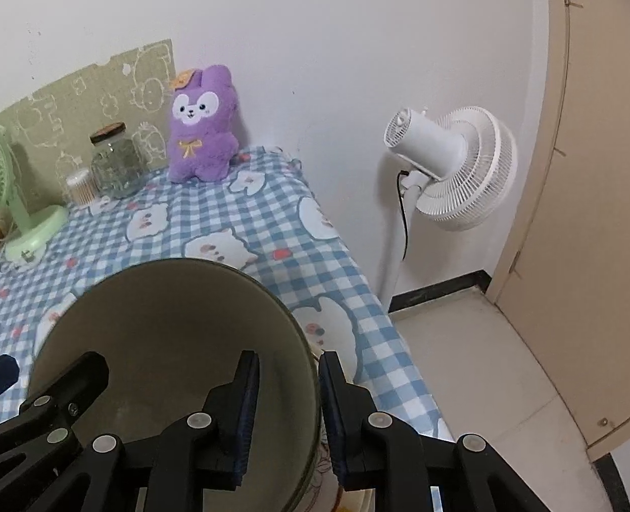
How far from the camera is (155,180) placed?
55.0cm

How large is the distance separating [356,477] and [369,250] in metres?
0.892

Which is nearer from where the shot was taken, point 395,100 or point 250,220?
point 250,220

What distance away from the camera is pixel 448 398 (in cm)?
90.9

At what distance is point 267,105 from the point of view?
590 millimetres

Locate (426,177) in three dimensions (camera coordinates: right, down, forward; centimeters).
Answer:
(23.5, -16.7, 61.4)

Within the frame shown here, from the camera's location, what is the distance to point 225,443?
0.066 meters

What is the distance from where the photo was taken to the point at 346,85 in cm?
61.2

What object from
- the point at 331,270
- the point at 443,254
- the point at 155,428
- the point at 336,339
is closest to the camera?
the point at 155,428

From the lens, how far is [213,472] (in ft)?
0.188

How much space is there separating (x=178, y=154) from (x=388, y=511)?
1.844ft

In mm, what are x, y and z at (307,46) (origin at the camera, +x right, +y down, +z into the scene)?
(-4, -432, 534)

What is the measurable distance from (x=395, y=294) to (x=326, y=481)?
3.494 feet

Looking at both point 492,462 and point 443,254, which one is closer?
point 492,462

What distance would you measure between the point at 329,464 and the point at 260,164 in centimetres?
51.1

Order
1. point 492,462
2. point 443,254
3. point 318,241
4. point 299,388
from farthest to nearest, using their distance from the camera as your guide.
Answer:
1. point 443,254
2. point 318,241
3. point 299,388
4. point 492,462

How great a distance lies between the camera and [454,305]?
3.994ft

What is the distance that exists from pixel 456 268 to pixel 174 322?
1.233m

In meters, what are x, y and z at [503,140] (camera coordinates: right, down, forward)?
(0.362, -0.225, 0.487)

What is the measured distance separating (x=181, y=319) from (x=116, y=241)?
360 mm

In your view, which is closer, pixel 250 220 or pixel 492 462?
pixel 492 462

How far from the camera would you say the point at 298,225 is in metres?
0.394

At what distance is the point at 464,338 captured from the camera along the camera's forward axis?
108.8 cm
